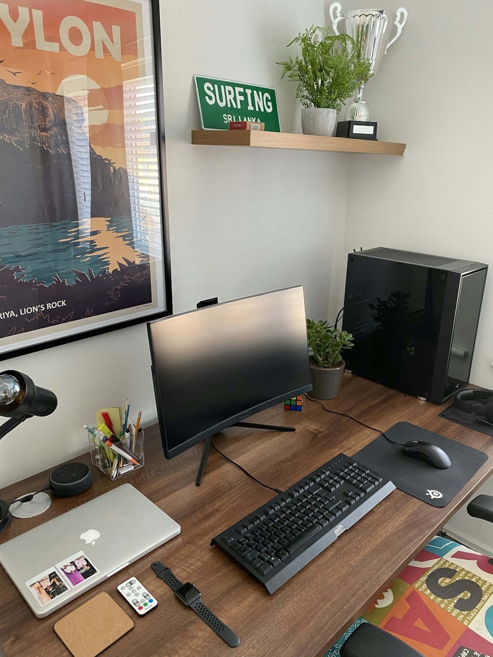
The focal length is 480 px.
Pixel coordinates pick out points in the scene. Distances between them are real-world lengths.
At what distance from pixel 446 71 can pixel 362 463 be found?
53.2 inches

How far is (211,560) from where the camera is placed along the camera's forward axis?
3.39 feet

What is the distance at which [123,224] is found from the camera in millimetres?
1310

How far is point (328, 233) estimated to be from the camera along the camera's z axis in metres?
2.04

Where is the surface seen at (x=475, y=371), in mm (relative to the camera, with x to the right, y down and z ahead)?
(866, 164, 1802)

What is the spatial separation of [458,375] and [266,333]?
0.77m

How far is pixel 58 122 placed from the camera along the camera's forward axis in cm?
112

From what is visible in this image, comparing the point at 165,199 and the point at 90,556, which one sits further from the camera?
the point at 165,199

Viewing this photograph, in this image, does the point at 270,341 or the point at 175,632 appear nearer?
the point at 175,632

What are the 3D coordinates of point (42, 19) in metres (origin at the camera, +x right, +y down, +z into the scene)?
(-0.45, -0.68, 1.04)

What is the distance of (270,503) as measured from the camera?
3.81ft

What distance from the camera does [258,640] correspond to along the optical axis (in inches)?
34.0

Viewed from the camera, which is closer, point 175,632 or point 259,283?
point 175,632

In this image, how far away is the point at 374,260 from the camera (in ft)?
5.76

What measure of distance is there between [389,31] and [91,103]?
1122mm

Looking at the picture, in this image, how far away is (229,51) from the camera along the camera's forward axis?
1.47 metres

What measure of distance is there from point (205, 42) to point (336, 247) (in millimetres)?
996

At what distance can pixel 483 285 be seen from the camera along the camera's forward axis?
5.52ft

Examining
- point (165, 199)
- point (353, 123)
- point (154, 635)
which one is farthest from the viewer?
point (353, 123)

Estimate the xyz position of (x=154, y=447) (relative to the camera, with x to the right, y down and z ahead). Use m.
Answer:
(-0.28, 0.35, 1.42)

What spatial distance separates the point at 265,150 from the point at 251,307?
62cm

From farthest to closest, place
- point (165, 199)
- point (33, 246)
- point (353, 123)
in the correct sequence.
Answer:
point (353, 123) > point (165, 199) > point (33, 246)

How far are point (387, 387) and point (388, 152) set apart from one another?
868 mm
